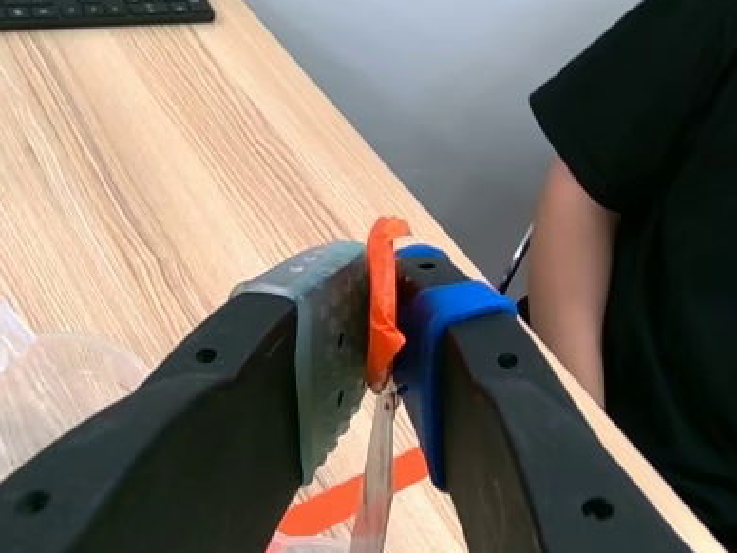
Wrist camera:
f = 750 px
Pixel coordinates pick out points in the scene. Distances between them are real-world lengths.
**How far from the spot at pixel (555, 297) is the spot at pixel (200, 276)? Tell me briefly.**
Estimated: 34.9 cm.

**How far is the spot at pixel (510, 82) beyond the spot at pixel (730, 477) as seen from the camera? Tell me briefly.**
By about 26.0 cm.

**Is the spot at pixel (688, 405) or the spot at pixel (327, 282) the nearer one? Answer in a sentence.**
It looks like the spot at pixel (327, 282) is nearer.

